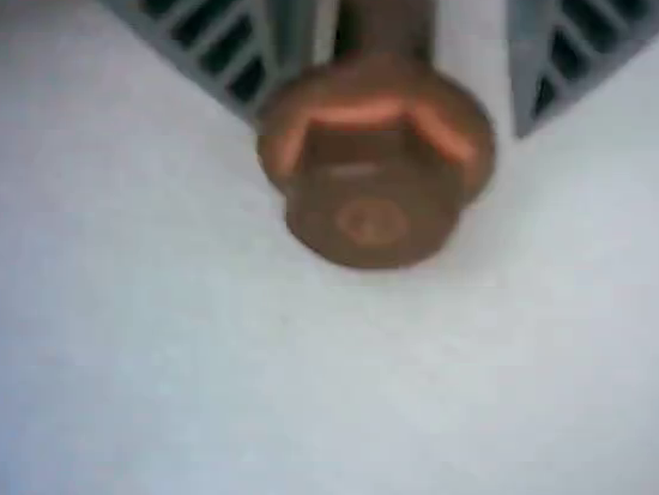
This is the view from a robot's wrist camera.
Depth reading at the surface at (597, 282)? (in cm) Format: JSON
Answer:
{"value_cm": 12.6}
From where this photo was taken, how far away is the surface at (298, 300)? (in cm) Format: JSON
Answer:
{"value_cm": 12.9}
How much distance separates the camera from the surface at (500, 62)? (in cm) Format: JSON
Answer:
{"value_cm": 10.6}
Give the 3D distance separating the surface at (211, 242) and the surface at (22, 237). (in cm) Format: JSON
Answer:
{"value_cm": 4.3}
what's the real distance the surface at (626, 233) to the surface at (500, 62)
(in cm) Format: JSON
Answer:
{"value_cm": 4.7}
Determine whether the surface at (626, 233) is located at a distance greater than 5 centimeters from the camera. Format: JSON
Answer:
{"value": true}
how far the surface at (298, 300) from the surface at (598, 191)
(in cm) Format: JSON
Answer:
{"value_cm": 6.9}
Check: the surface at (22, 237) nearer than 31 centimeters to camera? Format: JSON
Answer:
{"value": true}
